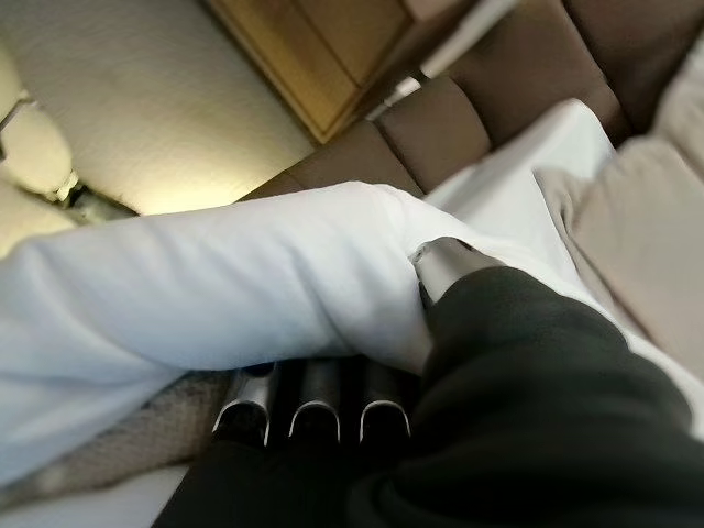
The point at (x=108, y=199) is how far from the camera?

Estimated at 48.6 centimetres.

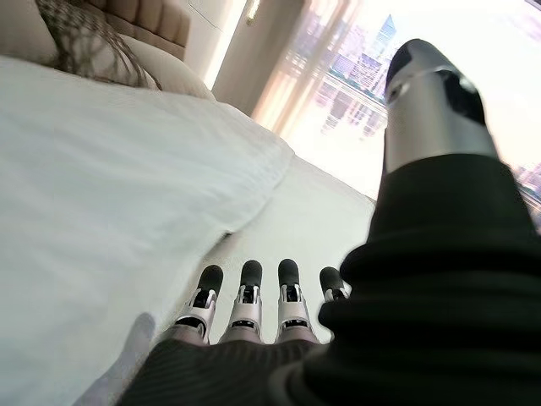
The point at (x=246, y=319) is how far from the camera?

Estimated at 9.7 centimetres.

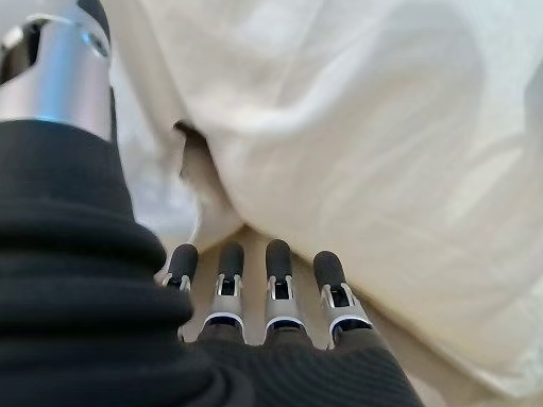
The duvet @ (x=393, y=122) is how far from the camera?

Estimated at 18.3 centimetres.

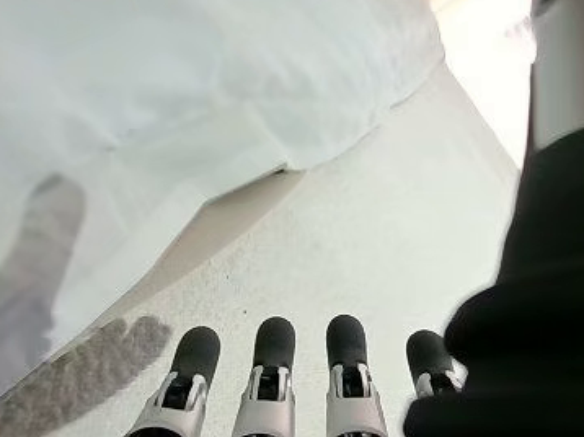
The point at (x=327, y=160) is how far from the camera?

Estimated at 31.0 centimetres.

